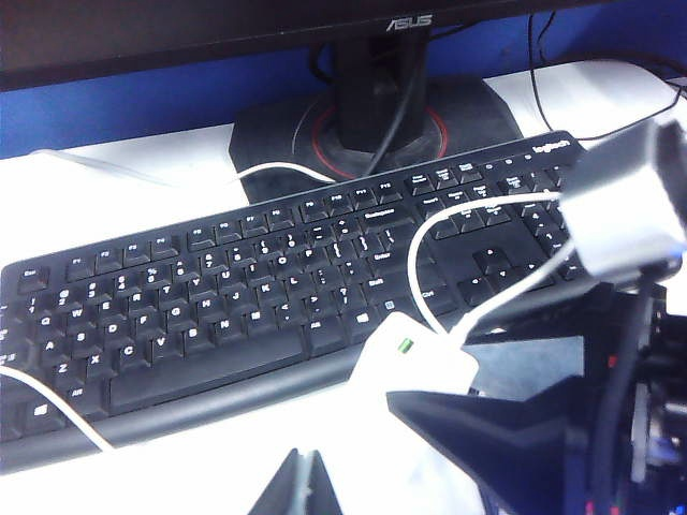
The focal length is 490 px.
Is the black keyboard at <267, 290> left or right of the robot hand?
left
How far do the arm's fingertips sit from the monitor stand at <369, 112>?
About 0.348 m straight-line.
How far is the charger at <414, 363> beyond where the jaws currently end, along the gripper axis?
Roughly 0.093 m ahead of the tips.
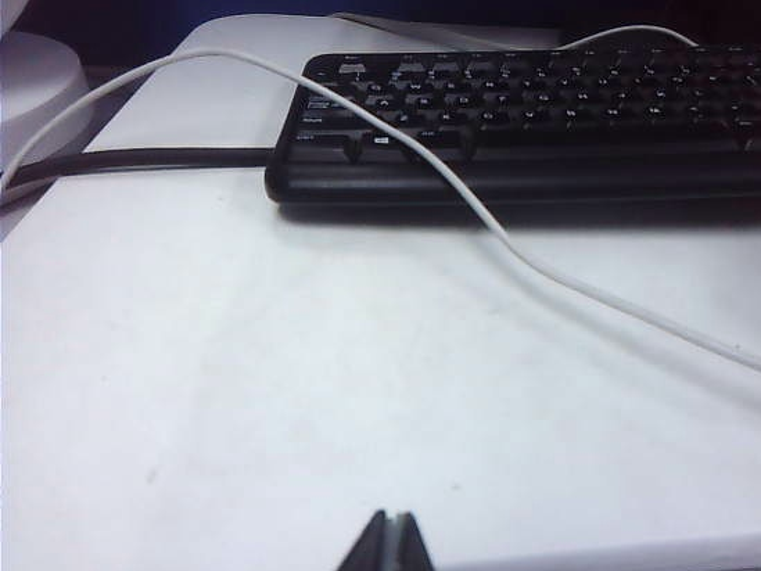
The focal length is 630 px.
Is the keyboard at <582, 125> left or right of the robot hand?
right
How far is the keyboard at <582, 125> beyond where the jaws currently end, along the gripper axis?
Roughly 0.195 m ahead of the tips.
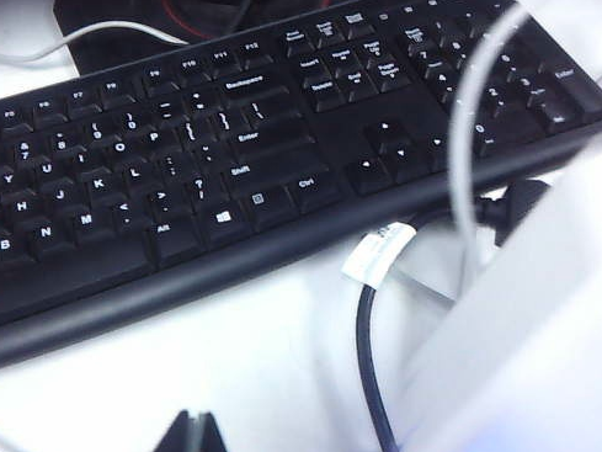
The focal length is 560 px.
Is the black keyboard at <191, 180> left or right of the robot hand?
left
How far is the black keyboard at <191, 180> beyond where the jaws currently end, along the gripper axis?
Roughly 0.179 m ahead of the tips.
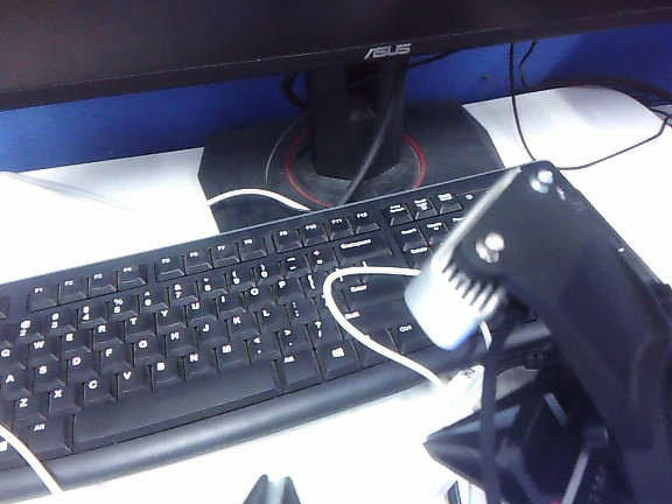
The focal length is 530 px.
Is the keyboard at <179, 350> left or right of the robot hand?
left
How far is the keyboard at <179, 350> beyond where the jaws currently end, along the gripper axis?
Roughly 0.186 m ahead of the tips.
